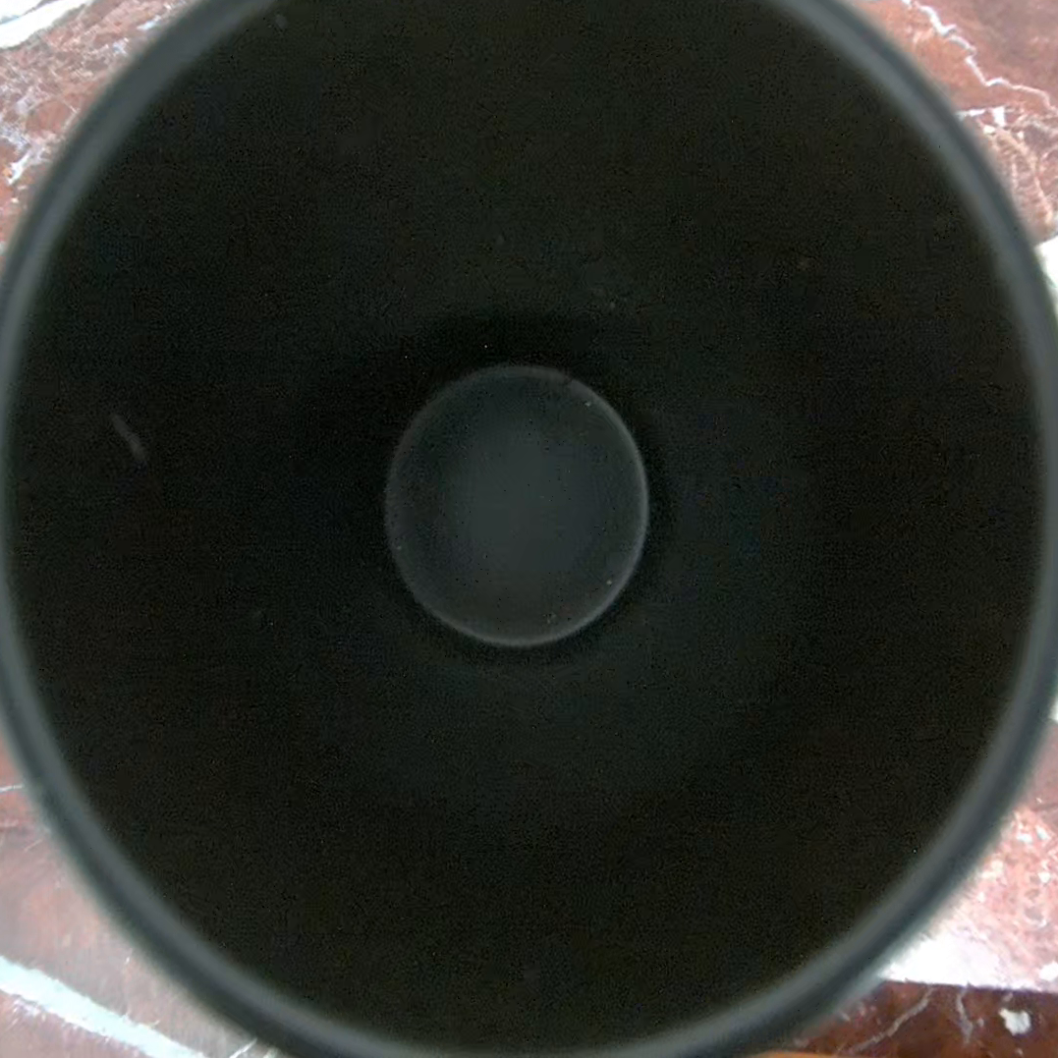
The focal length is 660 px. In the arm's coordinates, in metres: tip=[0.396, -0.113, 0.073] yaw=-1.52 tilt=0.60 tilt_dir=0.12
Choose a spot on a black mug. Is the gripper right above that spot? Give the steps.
Black mug: at (525, 474)
Where the gripper would land: (513, 732)
Offset right in the image: about 0.004 m
Offset up in the image: about 0.055 m
Image right, in the arm's axes = (cos(yaw), sin(yaw)) = (cos(-1.52), sin(-1.52)) = (0.051, -0.999)
Image up, in the arm's axes = (-sin(yaw), cos(yaw)) = (0.999, 0.051)
Move = offset right * image right + offset up * image up = 0.004 * (0.051, -0.999) + 0.055 * (0.999, 0.051) = (0.055, -0.001) m
New position = tip + move = (0.396, -0.113) + (0.055, -0.001) = (0.451, -0.114) m
Distance to move = sqrt(0.055^2 + (-0.001)^2) = 0.055 m
Lined up (within 0.02 m)? 0.055 >= 0.02, so no
